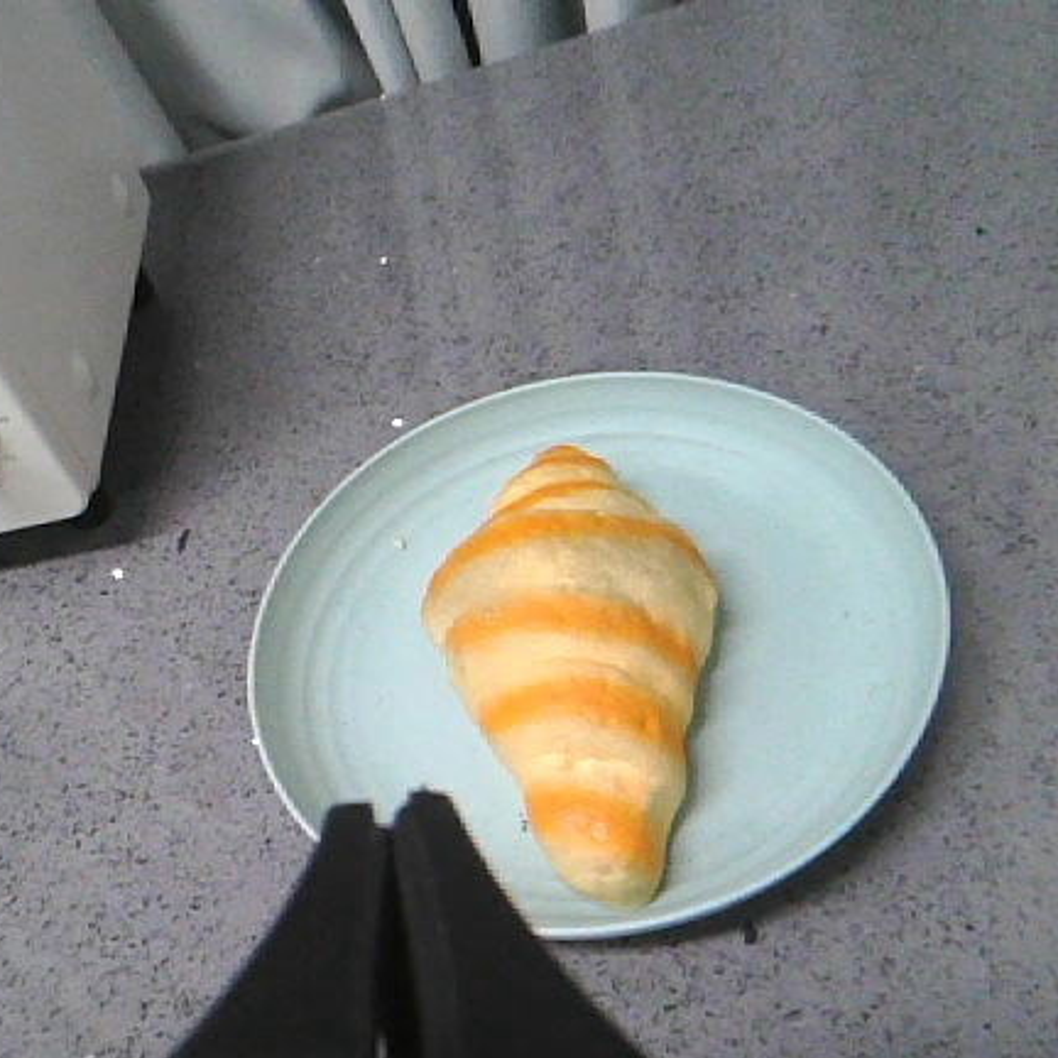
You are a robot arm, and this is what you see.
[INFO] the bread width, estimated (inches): 2.8
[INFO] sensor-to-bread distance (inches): 12.6
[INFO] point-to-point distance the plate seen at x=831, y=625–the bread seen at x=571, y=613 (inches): 3.2
